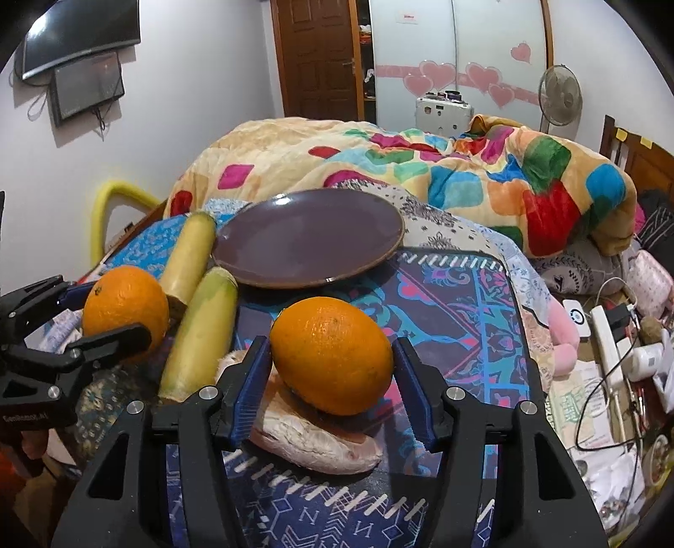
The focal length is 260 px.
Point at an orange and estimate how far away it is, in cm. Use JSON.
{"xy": [331, 353], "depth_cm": 10.0}
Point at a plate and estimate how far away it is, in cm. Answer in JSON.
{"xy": [307, 238], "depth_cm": 26.9}
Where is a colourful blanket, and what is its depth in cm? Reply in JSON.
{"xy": [544, 191], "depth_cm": 40.3}
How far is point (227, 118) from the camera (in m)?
1.678
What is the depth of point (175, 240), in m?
0.312
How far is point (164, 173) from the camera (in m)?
1.244
